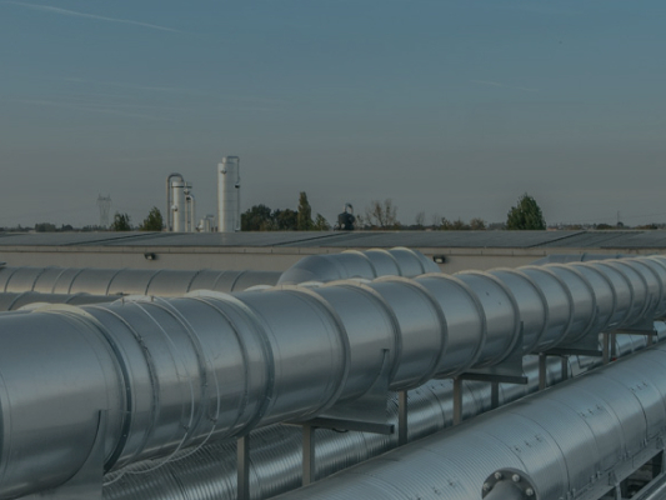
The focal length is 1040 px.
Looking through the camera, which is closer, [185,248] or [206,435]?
[206,435]

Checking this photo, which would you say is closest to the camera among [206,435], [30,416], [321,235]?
[30,416]

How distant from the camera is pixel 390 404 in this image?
37.4ft

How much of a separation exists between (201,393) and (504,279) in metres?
5.26

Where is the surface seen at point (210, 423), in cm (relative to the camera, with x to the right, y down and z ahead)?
(-80, 112, 667)

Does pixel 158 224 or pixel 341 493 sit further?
pixel 158 224

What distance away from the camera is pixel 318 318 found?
790 centimetres

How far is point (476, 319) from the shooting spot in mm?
9867

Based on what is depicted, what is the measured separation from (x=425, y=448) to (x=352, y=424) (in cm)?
66

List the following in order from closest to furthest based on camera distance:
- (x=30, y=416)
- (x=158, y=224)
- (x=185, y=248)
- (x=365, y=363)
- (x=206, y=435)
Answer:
(x=30, y=416) → (x=206, y=435) → (x=365, y=363) → (x=185, y=248) → (x=158, y=224)

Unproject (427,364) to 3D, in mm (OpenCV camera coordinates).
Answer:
(821, 1004, 9208)

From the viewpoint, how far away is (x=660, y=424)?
486 inches

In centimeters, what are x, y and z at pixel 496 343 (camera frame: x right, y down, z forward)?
(160, 92, 1040)

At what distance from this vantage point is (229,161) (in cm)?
3722

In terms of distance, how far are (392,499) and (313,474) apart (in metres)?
1.89

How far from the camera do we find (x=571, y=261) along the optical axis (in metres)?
16.1

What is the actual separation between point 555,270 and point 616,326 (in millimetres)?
2672

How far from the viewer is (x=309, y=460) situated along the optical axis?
8603 mm

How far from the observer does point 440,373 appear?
31.5 feet

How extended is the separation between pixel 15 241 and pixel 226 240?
9.50 meters

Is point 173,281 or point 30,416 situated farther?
point 173,281

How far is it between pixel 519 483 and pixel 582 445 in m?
2.42

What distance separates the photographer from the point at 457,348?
379 inches
